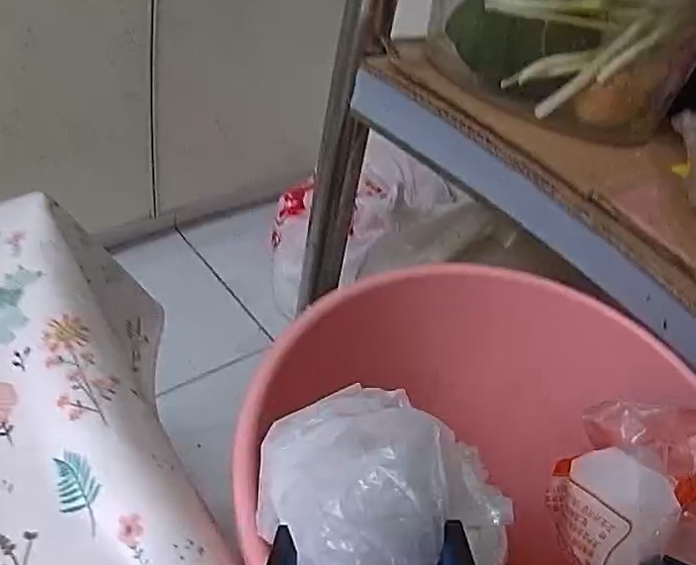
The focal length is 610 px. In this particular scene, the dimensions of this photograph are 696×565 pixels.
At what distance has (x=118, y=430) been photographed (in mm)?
200

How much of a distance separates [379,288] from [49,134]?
2.342 feet

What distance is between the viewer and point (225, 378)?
0.86 meters

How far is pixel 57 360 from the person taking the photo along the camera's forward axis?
8.60 inches

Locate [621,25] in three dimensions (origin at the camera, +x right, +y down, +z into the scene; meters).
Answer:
(0.165, -0.168, 0.332)

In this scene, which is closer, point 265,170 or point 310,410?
point 310,410

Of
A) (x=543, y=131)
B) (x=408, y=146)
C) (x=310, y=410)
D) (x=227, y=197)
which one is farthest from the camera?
(x=227, y=197)

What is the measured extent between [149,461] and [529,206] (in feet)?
0.89

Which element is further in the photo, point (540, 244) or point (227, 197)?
point (227, 197)

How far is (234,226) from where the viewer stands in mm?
1120

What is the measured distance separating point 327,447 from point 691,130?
334mm

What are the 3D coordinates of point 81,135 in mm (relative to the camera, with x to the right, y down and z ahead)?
(-388, -229, 825)

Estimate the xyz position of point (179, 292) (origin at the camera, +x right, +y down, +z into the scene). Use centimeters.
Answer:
(-27.5, 1.1, 97.8)

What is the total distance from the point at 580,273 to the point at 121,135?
73.4cm

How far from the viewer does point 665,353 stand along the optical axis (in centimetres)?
27.0

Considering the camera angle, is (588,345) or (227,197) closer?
(588,345)

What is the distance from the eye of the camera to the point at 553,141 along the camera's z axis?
37.1 centimetres

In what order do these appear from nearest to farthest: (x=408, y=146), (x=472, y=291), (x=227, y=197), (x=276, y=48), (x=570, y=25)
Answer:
(x=472, y=291)
(x=570, y=25)
(x=408, y=146)
(x=276, y=48)
(x=227, y=197)

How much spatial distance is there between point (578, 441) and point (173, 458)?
8.76 inches

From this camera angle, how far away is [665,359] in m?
0.27

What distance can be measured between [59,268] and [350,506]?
8.25 inches

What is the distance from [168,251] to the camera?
3.433 feet

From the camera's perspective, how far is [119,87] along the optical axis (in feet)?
2.68
